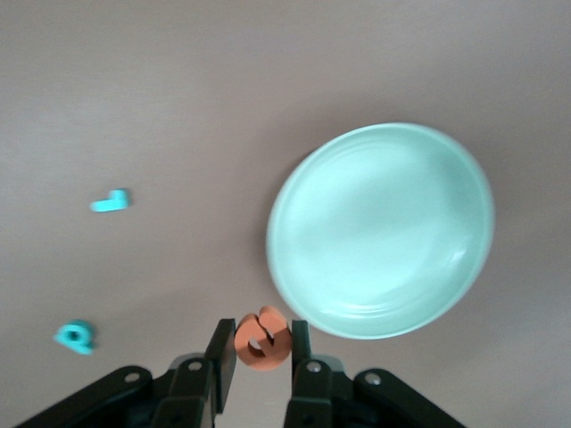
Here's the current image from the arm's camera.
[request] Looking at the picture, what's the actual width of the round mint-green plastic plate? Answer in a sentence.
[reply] The true width of the round mint-green plastic plate is 202 mm.
